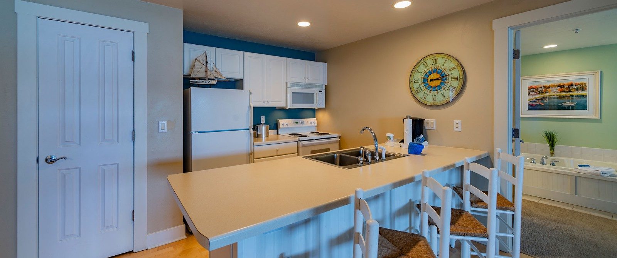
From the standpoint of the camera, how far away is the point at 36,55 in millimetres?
1954

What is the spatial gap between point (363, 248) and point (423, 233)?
600mm

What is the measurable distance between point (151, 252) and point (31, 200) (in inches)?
37.4

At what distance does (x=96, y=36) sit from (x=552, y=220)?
483cm

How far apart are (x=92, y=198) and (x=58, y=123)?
0.64 m

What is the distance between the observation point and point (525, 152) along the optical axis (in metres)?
4.69

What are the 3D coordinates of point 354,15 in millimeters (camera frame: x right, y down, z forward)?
(469, -1147, 2695)

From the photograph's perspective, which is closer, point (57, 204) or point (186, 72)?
point (57, 204)

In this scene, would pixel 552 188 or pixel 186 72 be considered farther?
pixel 552 188

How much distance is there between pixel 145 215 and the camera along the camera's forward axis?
242 cm

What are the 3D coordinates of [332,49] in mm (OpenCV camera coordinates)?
(369, -1224, 4082)

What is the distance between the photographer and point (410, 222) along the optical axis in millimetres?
1997

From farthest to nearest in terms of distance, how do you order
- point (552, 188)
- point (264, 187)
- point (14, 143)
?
point (552, 188) → point (14, 143) → point (264, 187)

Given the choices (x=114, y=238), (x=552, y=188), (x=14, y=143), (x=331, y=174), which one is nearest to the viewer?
(x=331, y=174)

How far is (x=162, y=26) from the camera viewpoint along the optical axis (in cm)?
244

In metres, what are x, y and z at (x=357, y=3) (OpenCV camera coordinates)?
(0.44, -1.13, 2.39)

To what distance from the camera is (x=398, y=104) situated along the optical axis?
3.14m

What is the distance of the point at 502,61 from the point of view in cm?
227

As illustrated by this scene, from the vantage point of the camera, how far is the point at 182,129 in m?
2.68

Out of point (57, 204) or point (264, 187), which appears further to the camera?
point (57, 204)

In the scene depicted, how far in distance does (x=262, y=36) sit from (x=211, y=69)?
0.86 metres

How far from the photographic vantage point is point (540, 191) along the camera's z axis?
373cm

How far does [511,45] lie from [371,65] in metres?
1.50
